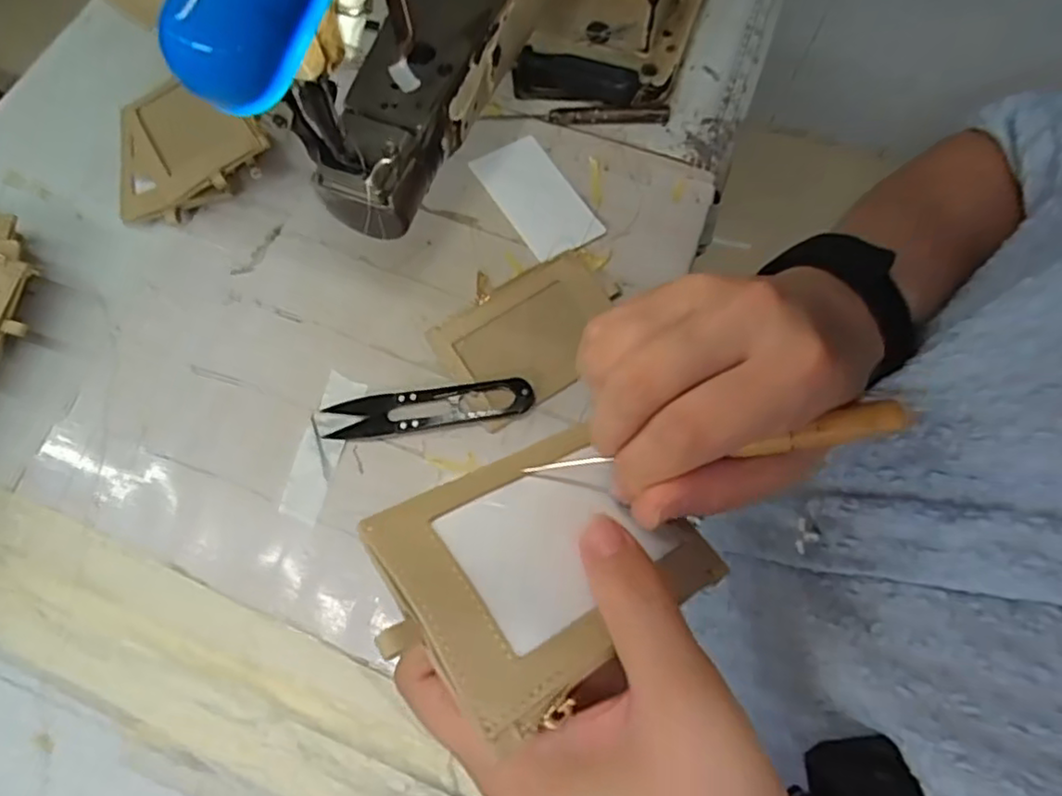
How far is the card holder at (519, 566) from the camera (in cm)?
20.6
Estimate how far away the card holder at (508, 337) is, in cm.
39.9
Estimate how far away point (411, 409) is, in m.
0.372
